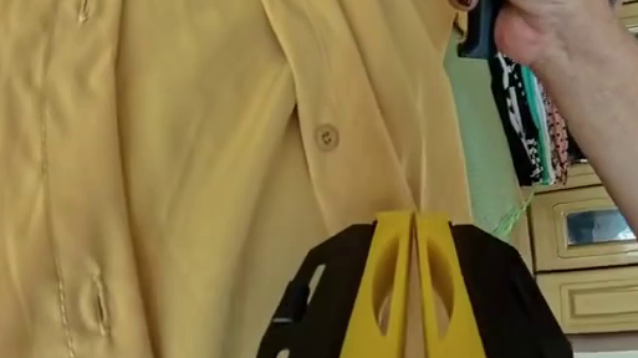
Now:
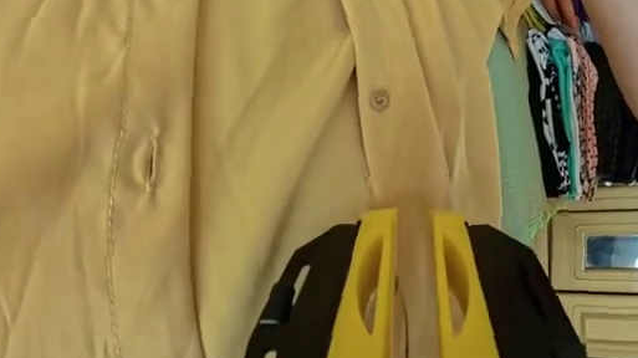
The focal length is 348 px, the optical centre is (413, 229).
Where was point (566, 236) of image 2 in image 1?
[546, 216]
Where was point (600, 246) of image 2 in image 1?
[580, 222]
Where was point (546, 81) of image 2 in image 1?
[508, 69]
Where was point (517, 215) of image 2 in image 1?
[490, 215]
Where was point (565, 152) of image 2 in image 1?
[534, 139]
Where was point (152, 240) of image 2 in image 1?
out of view
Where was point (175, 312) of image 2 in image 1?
out of view
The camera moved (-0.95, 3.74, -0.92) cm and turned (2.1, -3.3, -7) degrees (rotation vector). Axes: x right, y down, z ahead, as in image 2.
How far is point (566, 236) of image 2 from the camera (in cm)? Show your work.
In image 1: (546, 216)
Lens distortion: too large to triangulate
Depth ≈ 155.6 cm
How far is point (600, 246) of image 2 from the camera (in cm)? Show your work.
In image 1: (580, 222)
Lens distortion: too large to triangulate
Depth ≈ 151.1 cm
